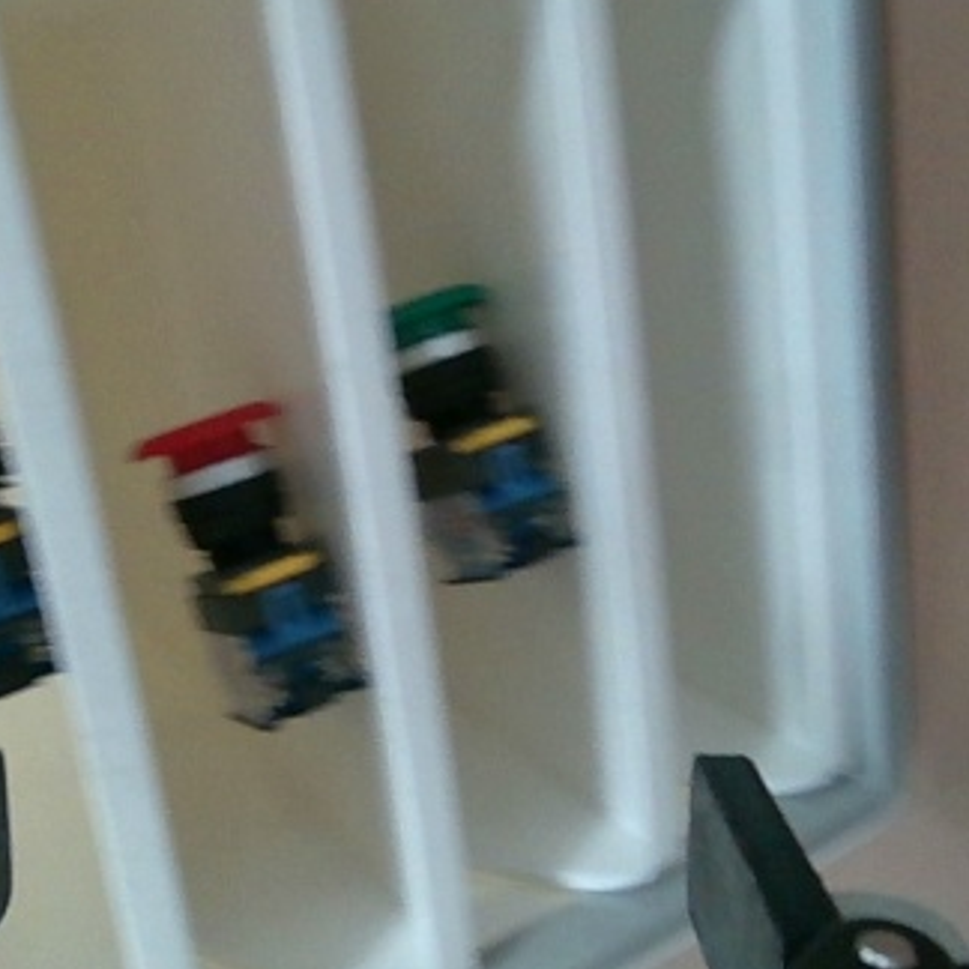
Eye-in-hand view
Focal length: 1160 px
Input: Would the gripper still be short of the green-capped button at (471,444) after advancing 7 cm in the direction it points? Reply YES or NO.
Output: YES
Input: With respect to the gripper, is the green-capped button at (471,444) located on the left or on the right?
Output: To bring the tool in line with the green-capped button at (471,444), nudge it right.
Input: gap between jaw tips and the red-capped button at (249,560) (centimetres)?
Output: The Euclidean distance from the gripper fingertips to the red-capped button at (249,560) is 12.8 cm.
